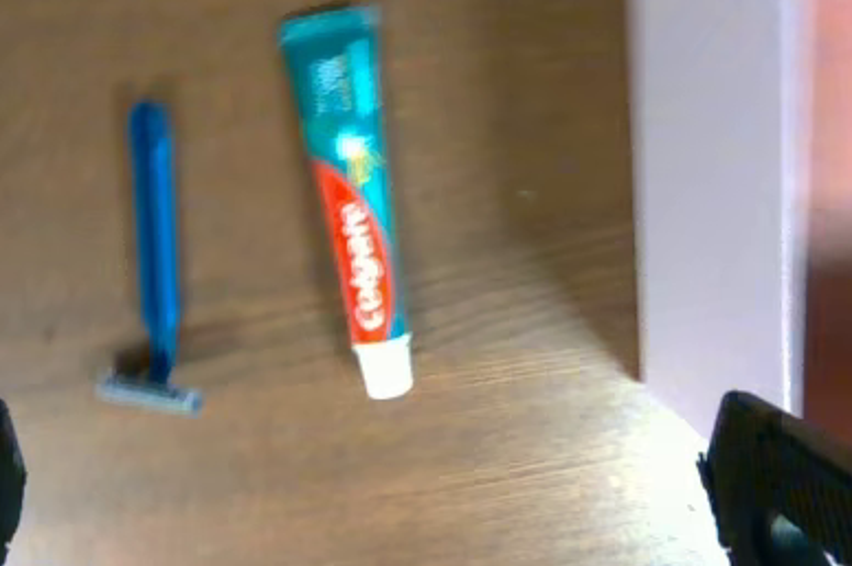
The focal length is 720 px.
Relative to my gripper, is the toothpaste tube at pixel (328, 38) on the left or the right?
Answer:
left
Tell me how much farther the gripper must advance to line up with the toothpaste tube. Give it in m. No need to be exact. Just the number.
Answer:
0.19
